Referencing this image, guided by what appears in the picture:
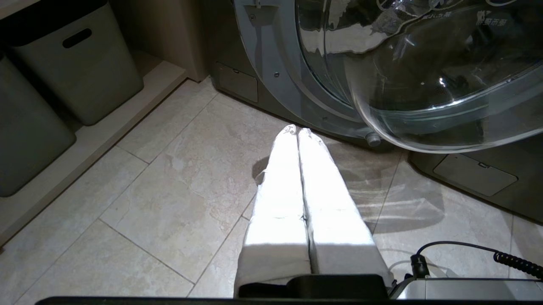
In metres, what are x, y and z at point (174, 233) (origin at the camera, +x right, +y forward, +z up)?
(-0.256, 0.745, -0.217)

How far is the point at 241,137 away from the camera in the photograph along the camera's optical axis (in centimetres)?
91.4

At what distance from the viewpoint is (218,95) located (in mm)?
1011

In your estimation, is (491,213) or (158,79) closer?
(491,213)

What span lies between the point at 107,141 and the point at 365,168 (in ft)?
2.649

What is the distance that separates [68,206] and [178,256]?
36.6cm

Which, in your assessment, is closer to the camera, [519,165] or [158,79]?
[519,165]

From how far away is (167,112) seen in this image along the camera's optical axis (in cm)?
97.1

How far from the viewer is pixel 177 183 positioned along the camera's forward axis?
0.825m

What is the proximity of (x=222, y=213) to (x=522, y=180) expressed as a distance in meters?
0.770

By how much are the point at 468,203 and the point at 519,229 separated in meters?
0.135

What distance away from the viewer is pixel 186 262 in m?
0.703

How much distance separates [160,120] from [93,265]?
48.0 centimetres

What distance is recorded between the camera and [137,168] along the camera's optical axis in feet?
2.793

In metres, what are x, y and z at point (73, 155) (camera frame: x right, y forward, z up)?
(-0.590, 0.829, -0.007)

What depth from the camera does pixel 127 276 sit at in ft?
2.245

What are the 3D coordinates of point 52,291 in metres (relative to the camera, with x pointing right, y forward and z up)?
(-0.527, 0.670, -0.337)

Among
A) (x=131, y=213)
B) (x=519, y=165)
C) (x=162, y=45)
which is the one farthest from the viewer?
(x=162, y=45)

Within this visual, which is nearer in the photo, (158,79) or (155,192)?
(155,192)

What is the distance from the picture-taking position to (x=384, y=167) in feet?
2.816

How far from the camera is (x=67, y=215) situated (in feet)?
2.533

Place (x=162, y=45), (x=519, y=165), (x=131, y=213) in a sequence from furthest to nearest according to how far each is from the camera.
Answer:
1. (x=162, y=45)
2. (x=131, y=213)
3. (x=519, y=165)

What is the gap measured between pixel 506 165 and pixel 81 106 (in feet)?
3.765
